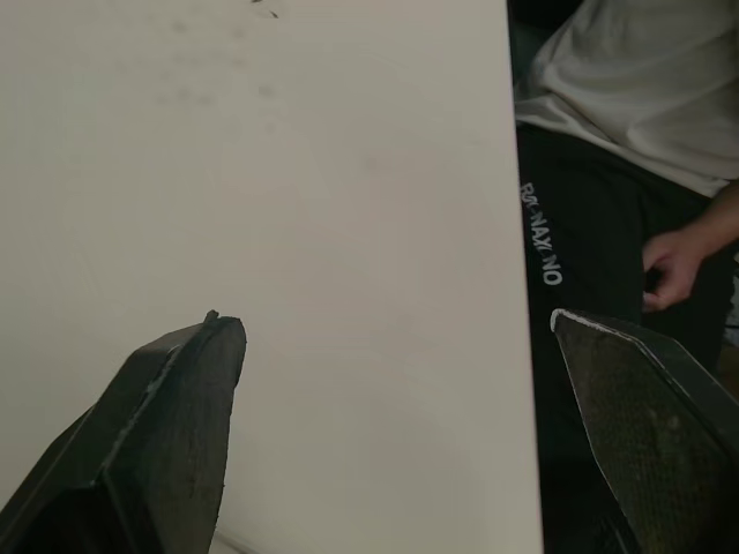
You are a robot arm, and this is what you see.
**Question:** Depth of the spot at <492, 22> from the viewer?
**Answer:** Roughly 0.252m from the viewpoint.

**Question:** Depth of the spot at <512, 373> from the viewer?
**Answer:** Roughly 0.172m from the viewpoint.

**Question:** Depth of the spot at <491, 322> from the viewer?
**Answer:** Roughly 0.180m from the viewpoint.

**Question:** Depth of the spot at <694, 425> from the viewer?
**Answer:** Roughly 0.061m from the viewpoint.

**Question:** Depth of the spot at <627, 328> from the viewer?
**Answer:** Roughly 0.080m from the viewpoint.

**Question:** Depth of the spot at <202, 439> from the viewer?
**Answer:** Roughly 0.076m from the viewpoint.

